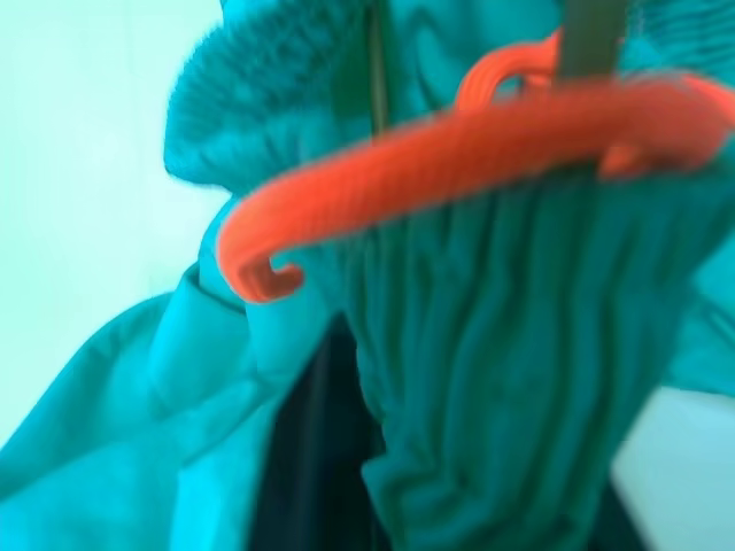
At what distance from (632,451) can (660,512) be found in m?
0.02

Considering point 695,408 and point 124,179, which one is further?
point 124,179

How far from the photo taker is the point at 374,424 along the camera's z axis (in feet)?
0.21

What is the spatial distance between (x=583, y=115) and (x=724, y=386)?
8.6cm

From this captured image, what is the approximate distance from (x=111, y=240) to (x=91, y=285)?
0.079 feet

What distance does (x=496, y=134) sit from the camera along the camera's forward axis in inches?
2.64

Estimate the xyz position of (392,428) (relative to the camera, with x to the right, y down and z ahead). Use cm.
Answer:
(0.4, 2.1, 6.2)

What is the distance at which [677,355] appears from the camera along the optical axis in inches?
4.16

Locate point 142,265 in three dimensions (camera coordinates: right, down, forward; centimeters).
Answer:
(-9.4, -0.5, 19.3)

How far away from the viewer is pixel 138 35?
21.0 cm

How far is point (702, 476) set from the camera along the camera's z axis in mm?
119

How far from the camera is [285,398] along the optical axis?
61 mm

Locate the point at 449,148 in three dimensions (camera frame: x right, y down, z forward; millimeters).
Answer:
(12, -18, 65)

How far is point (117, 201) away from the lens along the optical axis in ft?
0.68

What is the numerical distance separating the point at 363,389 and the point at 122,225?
0.18 metres

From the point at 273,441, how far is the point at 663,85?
3.17 inches

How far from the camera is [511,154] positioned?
0.07 metres

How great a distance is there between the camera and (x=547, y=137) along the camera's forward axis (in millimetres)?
68

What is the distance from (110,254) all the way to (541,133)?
199 millimetres
